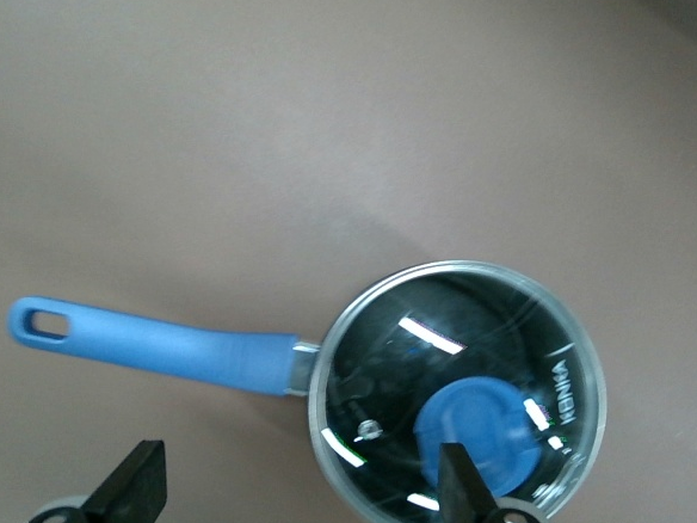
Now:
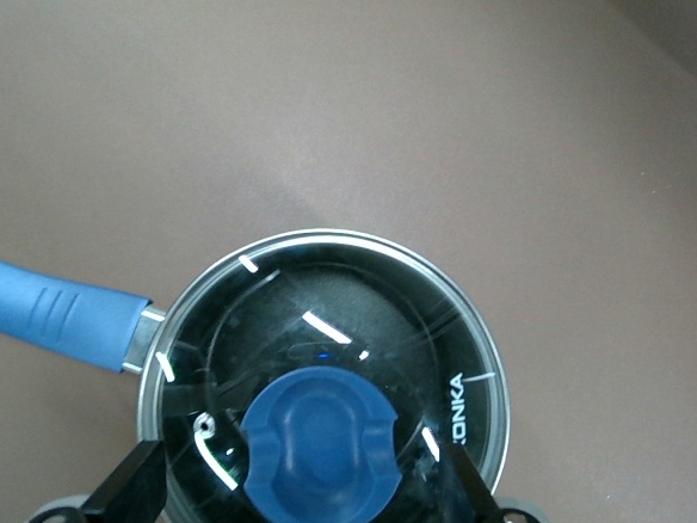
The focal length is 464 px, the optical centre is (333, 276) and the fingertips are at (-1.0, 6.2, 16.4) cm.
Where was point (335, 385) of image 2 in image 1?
[479, 391]
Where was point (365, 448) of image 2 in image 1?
[507, 431]
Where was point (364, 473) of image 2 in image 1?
[509, 449]
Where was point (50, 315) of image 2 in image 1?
[232, 363]
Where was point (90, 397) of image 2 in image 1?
[237, 413]
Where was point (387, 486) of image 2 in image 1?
[529, 457]
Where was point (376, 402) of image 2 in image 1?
[510, 399]
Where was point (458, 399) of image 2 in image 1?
[562, 381]
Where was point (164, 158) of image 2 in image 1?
[264, 206]
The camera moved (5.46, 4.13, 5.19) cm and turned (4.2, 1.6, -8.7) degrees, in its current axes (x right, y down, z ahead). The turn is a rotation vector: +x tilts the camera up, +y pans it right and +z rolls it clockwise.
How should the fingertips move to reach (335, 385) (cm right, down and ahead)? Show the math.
In image 1: (479, 391)
Lens distortion: small
Without the rotation = (479, 391) rotated by (-4.2, -1.6, 8.7) degrees = (446, 447)
Disparity in x = 446 − 335 = 111 px
Pixels from centre = 446 − 333 = 113 px
Depth = (focal length × move right − pixels from centre × move ahead) / disparity = (464 × 5.46 − 113 × 5.19) / 111 = (2533.44 − 586.47) / 111 = 1946.97 / 111 = 17.5 cm
Right of the camera = (x − centre x) × depth / focal length = (335 − 333) × 17.5 / 464 = 0.1 cm
Down from the camera = (y − centre y) × depth / focal length = (385 − 276) × 17.5 / 464 = 4.1 cm
Offset = (right, down, depth) − fingertips = (0.1, 4.1, 17.5) − (-1.0, 6.2, 16.4) = (1.1, -2.1, 1.1) cm
If I closed now, would that point be between the fingertips? no
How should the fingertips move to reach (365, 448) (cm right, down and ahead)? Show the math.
In image 1: (507, 431)
Lens distortion: small
Without the rotation = (507, 431) rotated by (-4.2, -1.6, 8.7) degrees = (469, 492)
Disparity in x = 469 − 365 = 104 px
Pixels from centre = 469 − 333 = 136 px
Depth = (focal length × move right − pixels from centre × move ahead) / disparity = (464 × 5.46 − 136 × 5.19) / 104 = (2533.44 − 705.84) / 104 = 1827.6 / 104 = 17.6 cm
Right of the camera = (x − centre x) × depth / focal length = (365 − 333) × 17.6 / 464 = 1.2 cm
Down from the camera = (y − centre y) × depth / focal length = (448 − 276) × 17.6 / 464 = 6.5 cm
Offset = (right, down, depth) − fingertips = (1.2, 6.5, 17.6) − (-1.0, 6.2, 16.4) = (2.2, 0.3, 1.2) cm
If I closed now, would that point be between the fingertips? maybe
